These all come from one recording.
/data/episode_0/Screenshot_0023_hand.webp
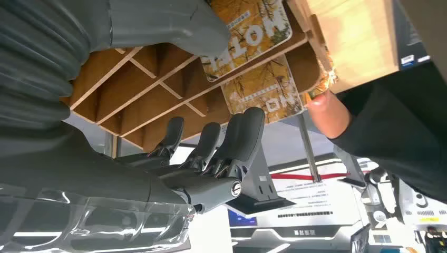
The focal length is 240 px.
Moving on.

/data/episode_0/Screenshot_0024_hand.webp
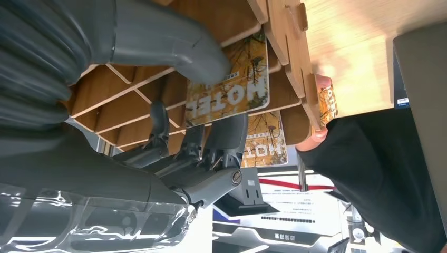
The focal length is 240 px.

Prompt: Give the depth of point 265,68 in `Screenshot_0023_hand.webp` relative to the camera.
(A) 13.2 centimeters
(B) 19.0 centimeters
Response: (B) 19.0 centimeters

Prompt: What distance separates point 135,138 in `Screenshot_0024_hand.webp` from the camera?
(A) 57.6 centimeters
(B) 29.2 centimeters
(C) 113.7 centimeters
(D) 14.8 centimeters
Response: (B) 29.2 centimeters

